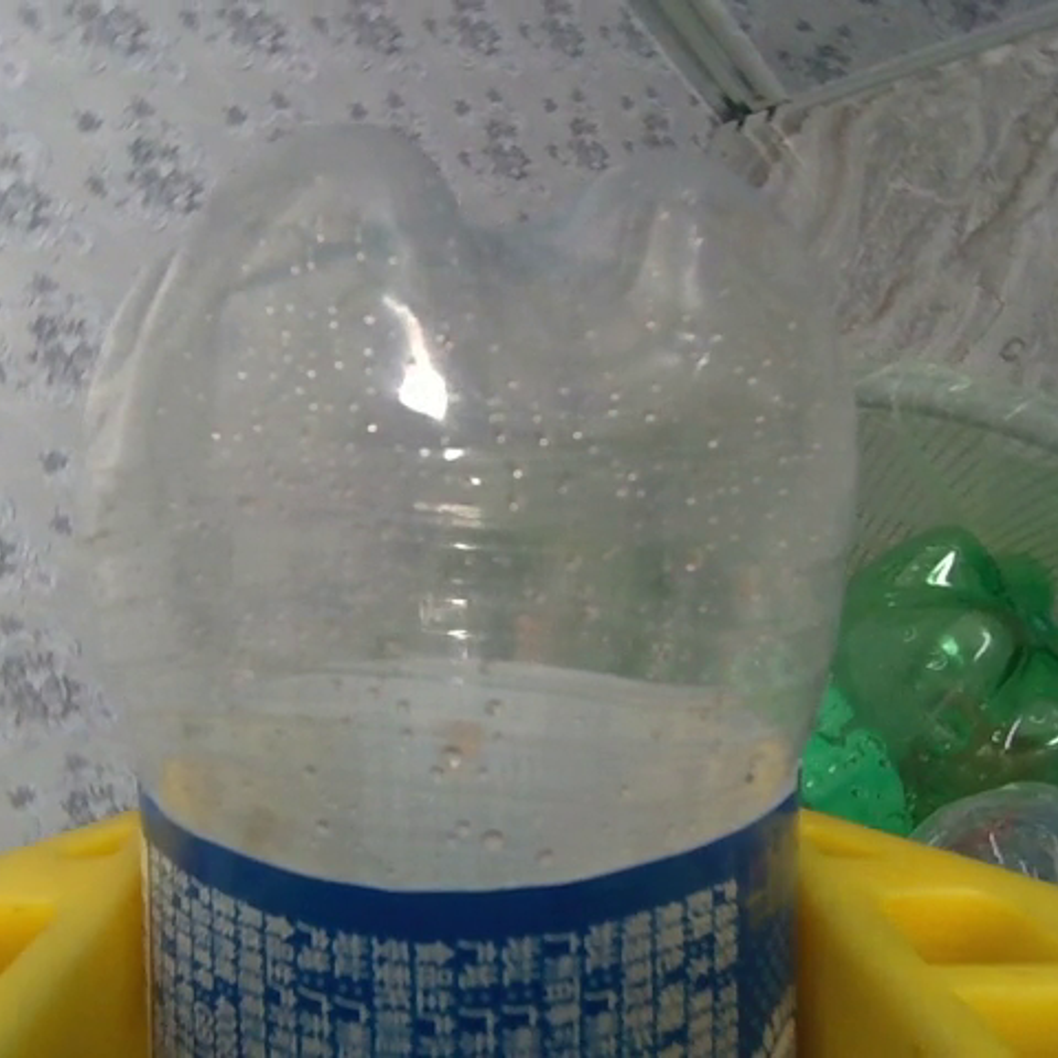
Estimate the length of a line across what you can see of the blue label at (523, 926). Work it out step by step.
True size: about 5.0 cm
Opposite edges: (150, 926), (792, 926)
Apparent size = 792 - 150 = 642 px
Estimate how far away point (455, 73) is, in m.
0.602
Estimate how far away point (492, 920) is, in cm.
5.4
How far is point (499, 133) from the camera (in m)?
0.628
